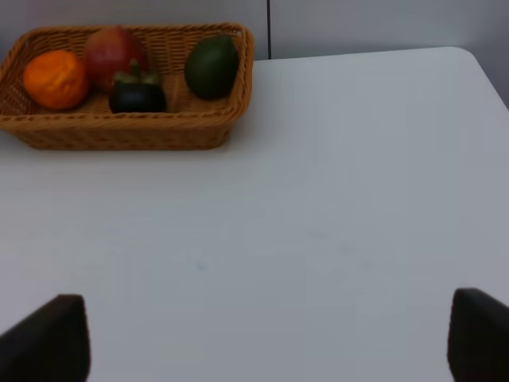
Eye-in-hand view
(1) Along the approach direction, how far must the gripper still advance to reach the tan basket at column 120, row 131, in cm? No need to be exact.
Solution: Estimated 41 centimeters.
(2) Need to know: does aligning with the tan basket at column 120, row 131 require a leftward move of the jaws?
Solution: Yes.
